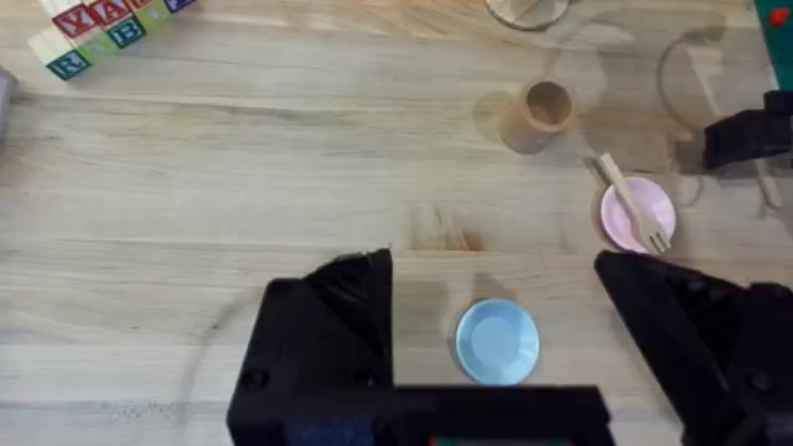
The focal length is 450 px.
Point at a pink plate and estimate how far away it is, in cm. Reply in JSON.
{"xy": [653, 200], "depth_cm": 46.6}
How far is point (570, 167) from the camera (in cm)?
47.1
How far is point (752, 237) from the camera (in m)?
0.478
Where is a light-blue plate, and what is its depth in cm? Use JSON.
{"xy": [497, 328], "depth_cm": 42.7}
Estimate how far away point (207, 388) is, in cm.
39.4
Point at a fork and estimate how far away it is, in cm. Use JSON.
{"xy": [653, 239], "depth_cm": 45.3}
